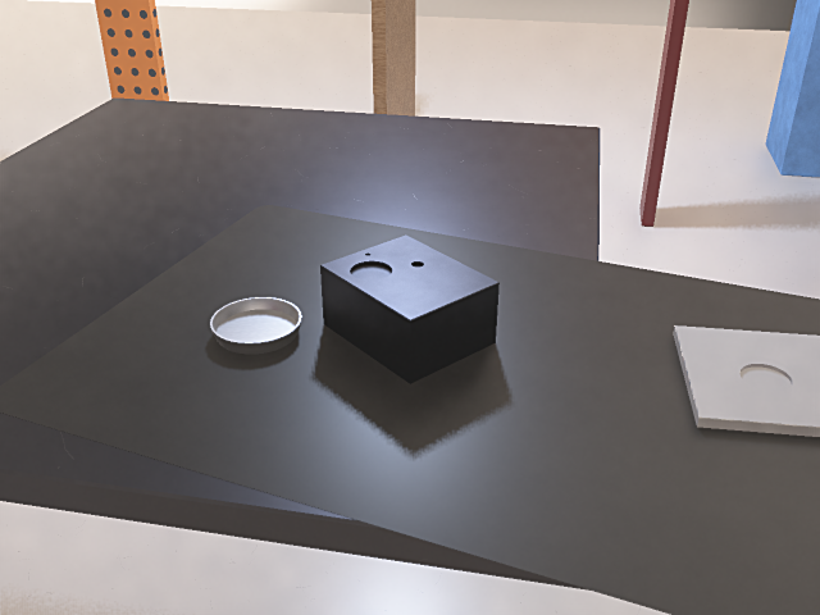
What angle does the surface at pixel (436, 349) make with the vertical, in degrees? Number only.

0

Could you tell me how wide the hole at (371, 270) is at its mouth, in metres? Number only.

0.03

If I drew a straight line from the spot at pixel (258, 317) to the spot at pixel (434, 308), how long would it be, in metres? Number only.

0.18

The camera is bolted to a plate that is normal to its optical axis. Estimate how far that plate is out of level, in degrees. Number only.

60

